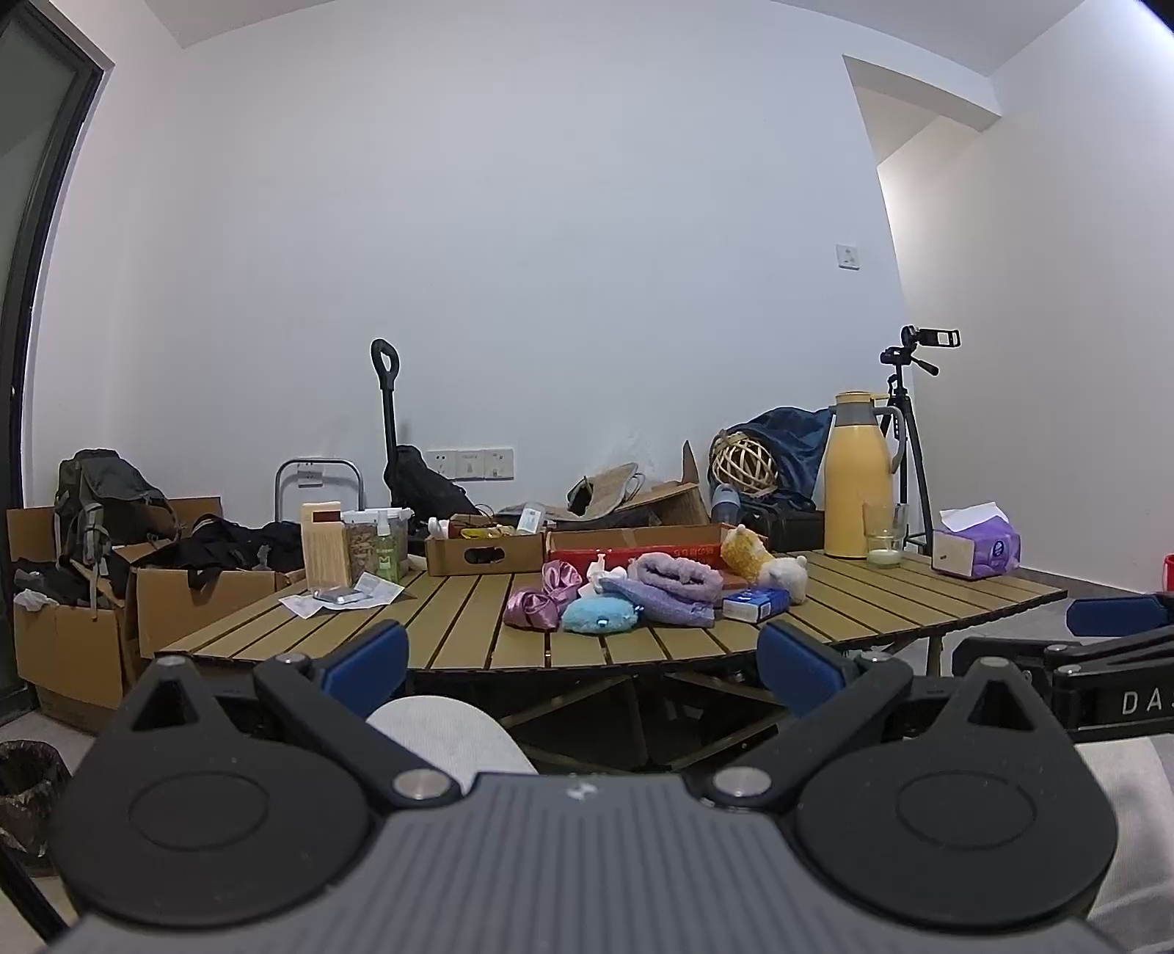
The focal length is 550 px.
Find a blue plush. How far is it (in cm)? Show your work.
Pixel: (600, 615)
Edge pixels: (562, 615), (640, 615)
Apparent size = 640 − 562 = 78 px
True size ≈ 8.8 cm
Distance from the camera = focal length × true size ÷ apparent size = 550 × 8.8 ÷ 78 = 62.1 cm
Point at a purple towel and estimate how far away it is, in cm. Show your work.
Pixel: (678, 579)
Edge pixels: (632, 560), (722, 592)
Apparent size = √((722 − 632)² + (592 − 560)²) = 96 px
True size ≈ 11.4 cm
Distance from the camera = focal length × true size ÷ apparent size = 550 × 11.4 ÷ 96 = 65.3 cm
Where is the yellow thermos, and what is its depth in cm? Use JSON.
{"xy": [857, 478], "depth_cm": 90.8}
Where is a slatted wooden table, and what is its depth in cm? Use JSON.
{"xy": [469, 624], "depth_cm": 65.0}
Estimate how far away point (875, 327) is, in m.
1.642
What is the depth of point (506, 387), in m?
1.566
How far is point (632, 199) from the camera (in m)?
1.572
